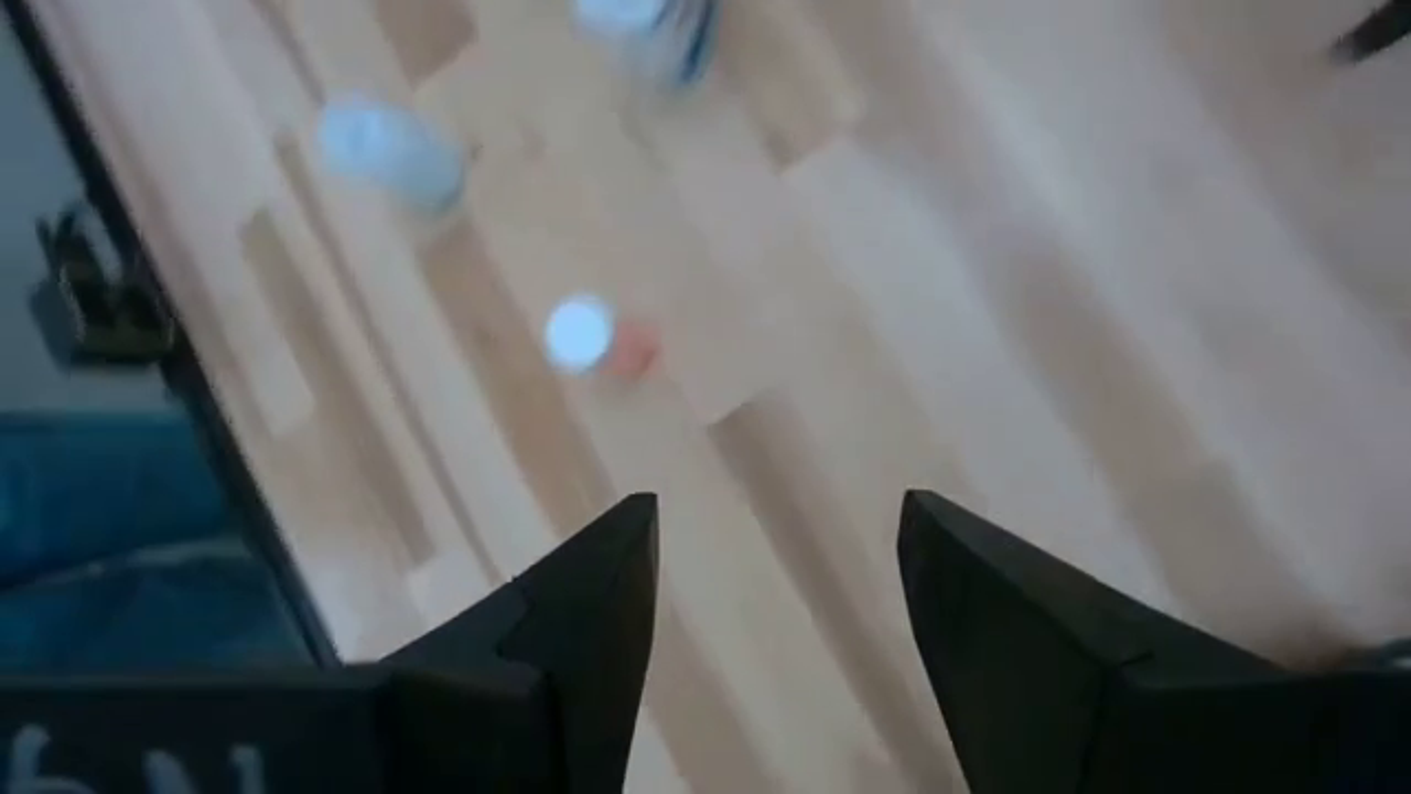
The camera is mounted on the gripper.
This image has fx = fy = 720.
- Length of the small bottle at [380, 142] (longest side) (inches)? A rough figure will do.
- Approximately 3 inches
- Can the hand, opened 3.6 inches, get around the small bottle at [380, 142]? Reply YES or NO.
- YES
- How far from the camera would you say the small bottle at [380, 142] is (inches)? A rough figure will do.
- Approximately 12 inches
